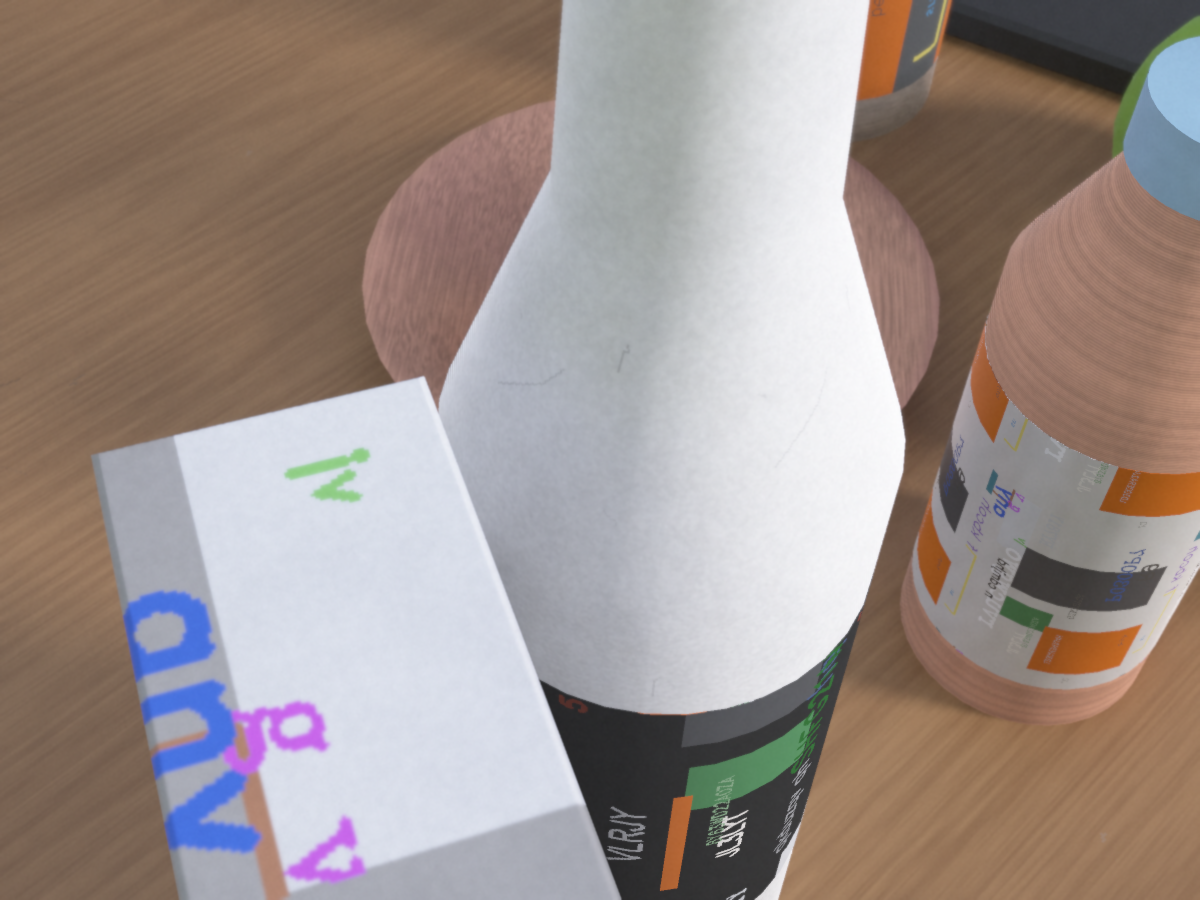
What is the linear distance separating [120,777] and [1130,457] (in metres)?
0.204

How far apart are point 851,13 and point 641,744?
0.103 meters

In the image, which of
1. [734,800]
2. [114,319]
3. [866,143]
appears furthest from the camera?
[866,143]

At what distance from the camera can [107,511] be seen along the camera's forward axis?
0.157 m

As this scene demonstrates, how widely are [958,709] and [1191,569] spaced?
2.37 inches

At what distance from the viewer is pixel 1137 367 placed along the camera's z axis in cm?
25.8

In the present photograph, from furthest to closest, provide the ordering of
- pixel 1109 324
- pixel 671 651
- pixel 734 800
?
pixel 1109 324
pixel 734 800
pixel 671 651

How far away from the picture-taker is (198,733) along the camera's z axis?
14.2 cm

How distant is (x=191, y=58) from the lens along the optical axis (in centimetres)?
46.7

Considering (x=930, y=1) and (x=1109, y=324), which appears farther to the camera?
(x=930, y=1)

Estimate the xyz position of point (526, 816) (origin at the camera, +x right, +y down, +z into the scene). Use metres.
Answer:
(-0.006, 0.031, 0.138)

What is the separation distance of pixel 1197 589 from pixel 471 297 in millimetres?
184

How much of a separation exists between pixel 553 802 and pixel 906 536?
0.240 meters

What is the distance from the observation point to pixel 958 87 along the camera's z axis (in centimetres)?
47.0

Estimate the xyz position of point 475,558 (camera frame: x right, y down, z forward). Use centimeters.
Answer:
(-1.2, 1.0, 15.5)

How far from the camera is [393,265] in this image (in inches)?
15.48

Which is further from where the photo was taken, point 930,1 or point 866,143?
point 866,143

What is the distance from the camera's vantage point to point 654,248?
0.162m

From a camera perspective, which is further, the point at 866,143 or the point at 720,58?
the point at 866,143

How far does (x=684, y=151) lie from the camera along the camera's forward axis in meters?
0.153

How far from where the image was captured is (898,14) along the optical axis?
422 mm

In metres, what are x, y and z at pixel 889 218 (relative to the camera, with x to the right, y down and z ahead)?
(0.074, -0.059, 0.408)

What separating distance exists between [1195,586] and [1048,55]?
0.601 ft
